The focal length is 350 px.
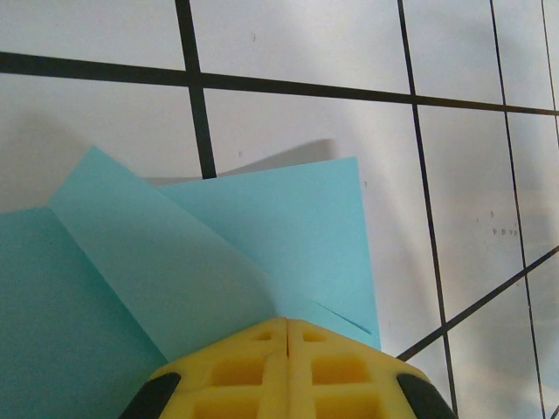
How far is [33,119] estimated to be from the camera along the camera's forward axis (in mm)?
66

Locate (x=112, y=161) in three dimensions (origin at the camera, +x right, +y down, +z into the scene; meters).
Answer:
(-0.035, -0.011, 0.073)

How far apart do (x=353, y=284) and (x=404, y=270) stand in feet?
0.110

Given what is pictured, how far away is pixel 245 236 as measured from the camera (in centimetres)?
8.9

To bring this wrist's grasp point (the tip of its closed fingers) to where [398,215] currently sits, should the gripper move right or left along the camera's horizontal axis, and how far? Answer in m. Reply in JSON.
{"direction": "right", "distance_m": 0.046}

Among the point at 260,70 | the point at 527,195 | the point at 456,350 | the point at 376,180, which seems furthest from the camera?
the point at 527,195

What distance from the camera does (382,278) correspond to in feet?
0.414

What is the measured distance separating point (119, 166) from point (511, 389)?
0.225 m

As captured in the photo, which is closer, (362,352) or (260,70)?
(362,352)

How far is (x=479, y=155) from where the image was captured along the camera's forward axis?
7.12 inches

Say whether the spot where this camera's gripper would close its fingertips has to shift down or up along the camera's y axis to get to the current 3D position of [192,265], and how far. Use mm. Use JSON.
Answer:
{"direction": "up", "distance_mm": 22}

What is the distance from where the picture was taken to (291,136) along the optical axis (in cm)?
10.5

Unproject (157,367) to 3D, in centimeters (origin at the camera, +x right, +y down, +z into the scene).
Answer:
(-2.6, 3.4, 7.6)

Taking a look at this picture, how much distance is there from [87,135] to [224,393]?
0.058m

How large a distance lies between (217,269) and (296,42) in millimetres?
75

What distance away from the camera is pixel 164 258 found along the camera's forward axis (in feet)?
0.245

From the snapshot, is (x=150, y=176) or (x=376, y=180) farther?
(x=376, y=180)

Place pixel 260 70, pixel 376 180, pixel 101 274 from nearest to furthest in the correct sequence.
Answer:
pixel 101 274
pixel 260 70
pixel 376 180

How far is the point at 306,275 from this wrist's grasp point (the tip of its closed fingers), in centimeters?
1.8

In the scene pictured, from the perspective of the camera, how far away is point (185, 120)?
3.33 inches

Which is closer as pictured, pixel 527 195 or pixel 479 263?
pixel 479 263

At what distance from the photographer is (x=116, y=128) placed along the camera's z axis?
75 mm

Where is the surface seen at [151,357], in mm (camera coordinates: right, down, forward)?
(-28, 32, 75)

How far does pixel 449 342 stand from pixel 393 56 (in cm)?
12.5

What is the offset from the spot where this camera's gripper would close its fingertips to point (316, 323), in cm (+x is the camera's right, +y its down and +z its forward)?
(1.0, -0.2, 0.7)

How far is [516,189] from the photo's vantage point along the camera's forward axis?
0.209 metres

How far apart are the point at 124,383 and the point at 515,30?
11.34 inches
